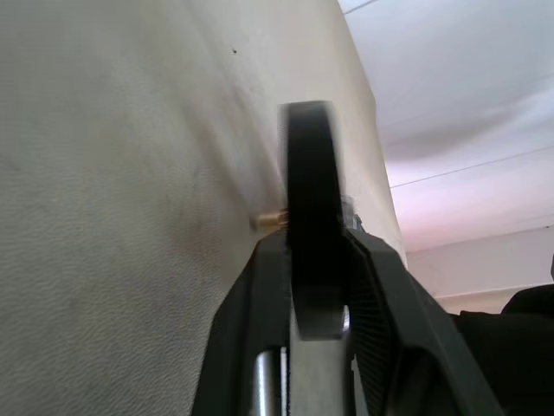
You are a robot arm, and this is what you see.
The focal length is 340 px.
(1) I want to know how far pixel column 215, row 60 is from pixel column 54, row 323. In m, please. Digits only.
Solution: 0.114
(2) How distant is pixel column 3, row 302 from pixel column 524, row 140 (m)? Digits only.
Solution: 0.969
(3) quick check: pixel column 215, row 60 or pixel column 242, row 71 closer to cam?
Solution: pixel column 215, row 60
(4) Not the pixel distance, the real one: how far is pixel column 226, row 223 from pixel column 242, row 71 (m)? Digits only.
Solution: 0.085
